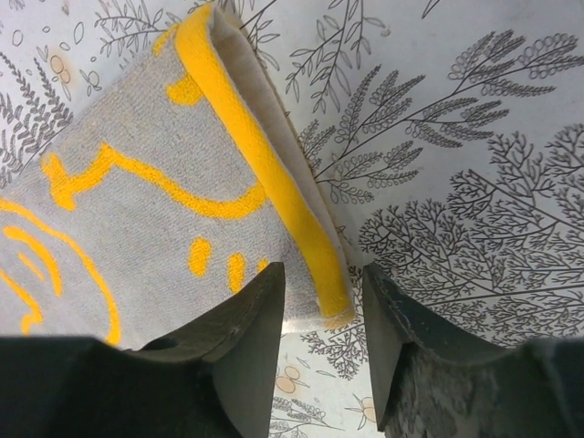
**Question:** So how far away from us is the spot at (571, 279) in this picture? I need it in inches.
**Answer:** Approximately 4.5 inches.

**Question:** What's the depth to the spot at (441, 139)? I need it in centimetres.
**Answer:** Approximately 11.9 centimetres.

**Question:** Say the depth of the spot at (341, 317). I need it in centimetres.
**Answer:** Approximately 15.1 centimetres.

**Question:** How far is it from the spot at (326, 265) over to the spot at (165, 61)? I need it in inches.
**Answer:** Approximately 3.5 inches.

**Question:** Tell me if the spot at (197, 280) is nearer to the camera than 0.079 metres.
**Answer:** No.

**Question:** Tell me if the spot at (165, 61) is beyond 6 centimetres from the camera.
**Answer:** Yes.

